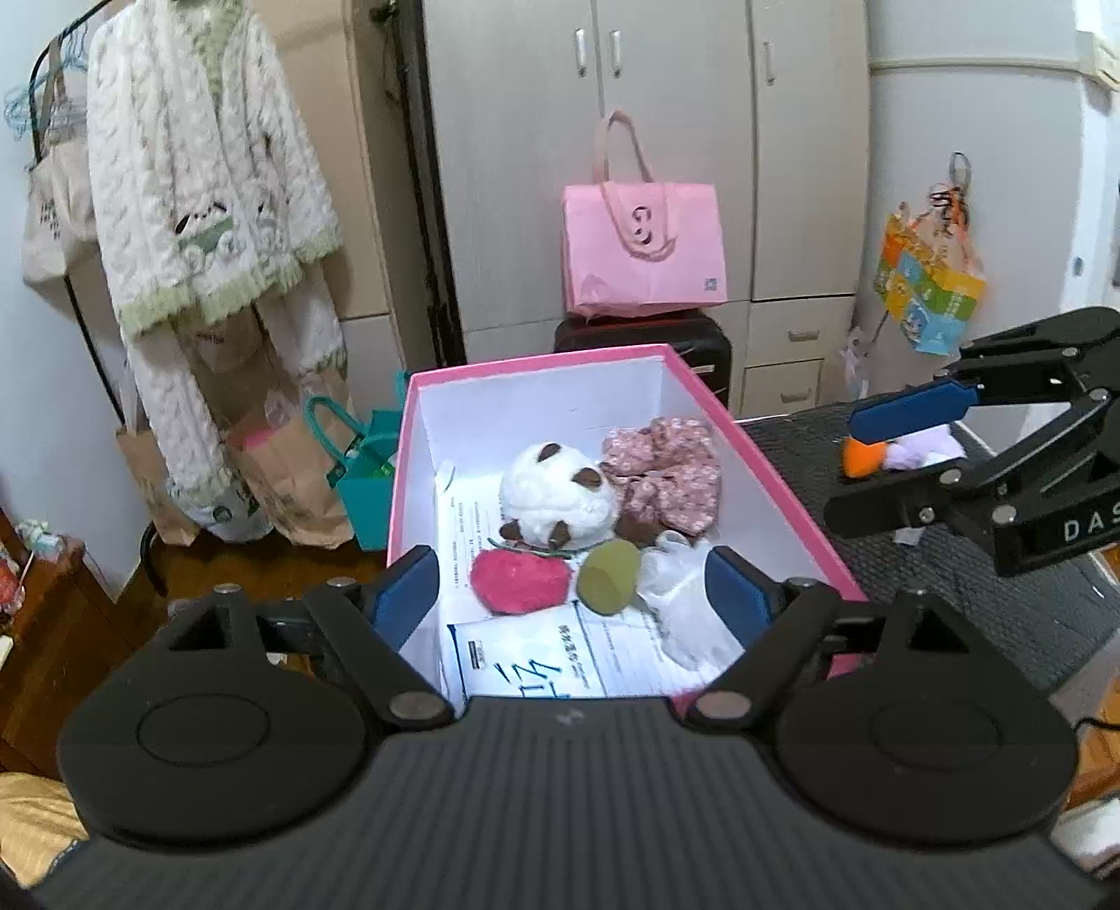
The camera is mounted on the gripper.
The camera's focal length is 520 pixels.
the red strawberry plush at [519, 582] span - 6.2 cm
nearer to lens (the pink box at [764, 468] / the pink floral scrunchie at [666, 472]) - the pink box
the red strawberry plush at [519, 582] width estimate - 4.0 cm
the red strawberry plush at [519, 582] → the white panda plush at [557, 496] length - 6.4 cm
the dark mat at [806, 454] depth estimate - 45.6 cm
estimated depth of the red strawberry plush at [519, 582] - 30.4 cm
